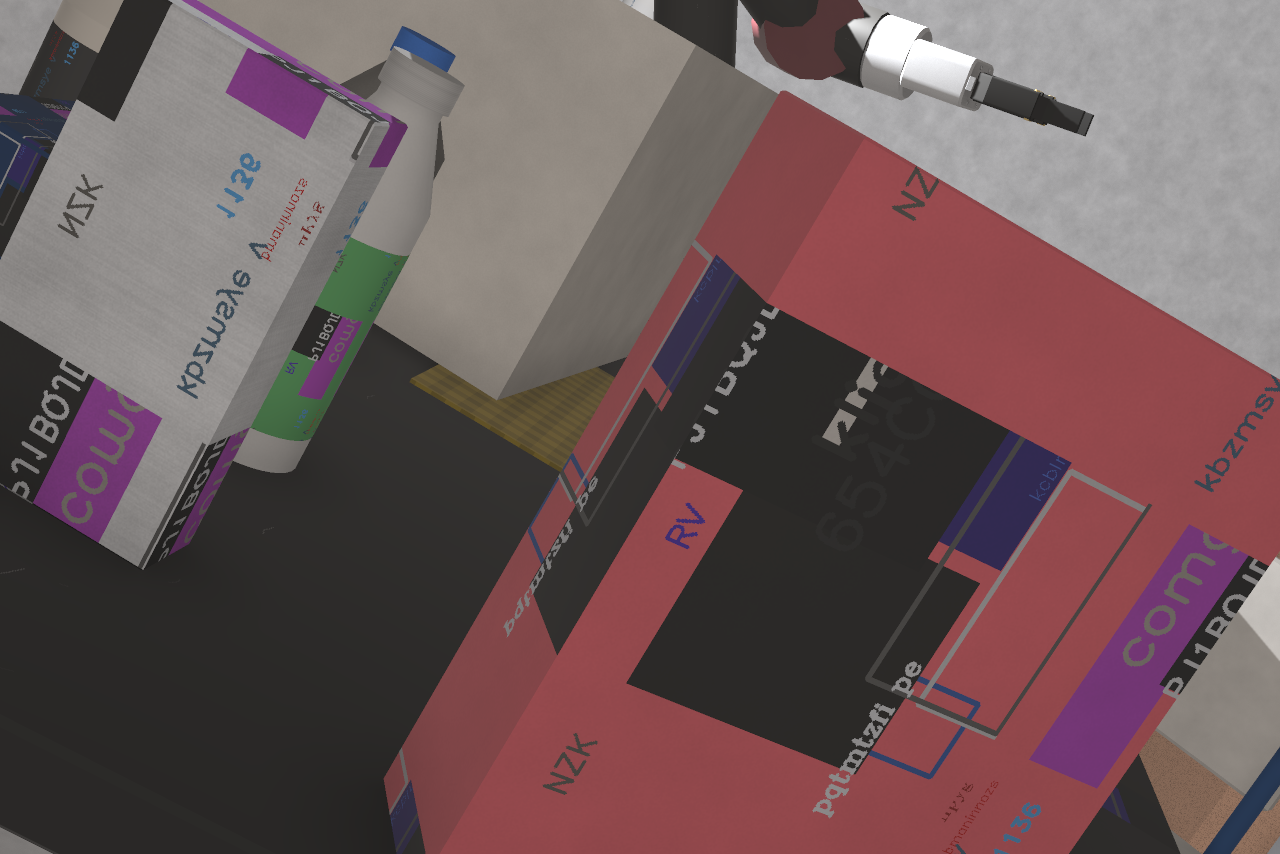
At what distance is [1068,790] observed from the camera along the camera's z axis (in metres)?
0.452

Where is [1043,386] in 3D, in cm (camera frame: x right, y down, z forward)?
(9.9, -1.0, 40.2)

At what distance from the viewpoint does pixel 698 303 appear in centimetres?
41.1

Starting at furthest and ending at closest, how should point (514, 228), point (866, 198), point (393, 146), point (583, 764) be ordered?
point (514, 228) → point (393, 146) → point (583, 764) → point (866, 198)

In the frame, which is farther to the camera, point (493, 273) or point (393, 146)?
point (493, 273)

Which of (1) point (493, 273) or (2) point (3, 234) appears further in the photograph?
(1) point (493, 273)

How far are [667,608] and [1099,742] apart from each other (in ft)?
0.444

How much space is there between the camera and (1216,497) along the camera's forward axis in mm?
427

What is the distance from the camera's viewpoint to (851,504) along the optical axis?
0.402 metres

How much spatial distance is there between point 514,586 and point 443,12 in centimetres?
52.5

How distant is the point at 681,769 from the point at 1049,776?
0.106 m

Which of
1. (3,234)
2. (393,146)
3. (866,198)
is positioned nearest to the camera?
(866,198)

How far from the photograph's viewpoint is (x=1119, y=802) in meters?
0.576

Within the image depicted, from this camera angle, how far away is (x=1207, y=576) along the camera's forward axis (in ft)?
1.431

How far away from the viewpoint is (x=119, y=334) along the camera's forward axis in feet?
1.620

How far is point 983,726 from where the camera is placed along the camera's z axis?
0.437m

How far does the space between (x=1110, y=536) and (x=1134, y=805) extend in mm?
199

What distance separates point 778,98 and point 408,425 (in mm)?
403

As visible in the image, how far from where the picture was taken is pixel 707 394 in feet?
1.259

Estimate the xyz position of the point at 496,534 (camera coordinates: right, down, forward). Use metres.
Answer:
(-0.062, 0.047, 0.711)

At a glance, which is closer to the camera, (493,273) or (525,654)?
(525,654)

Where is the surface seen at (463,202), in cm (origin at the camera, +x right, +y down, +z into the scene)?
(-9.7, -12.3, 89.6)

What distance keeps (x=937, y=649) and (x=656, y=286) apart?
0.756 metres
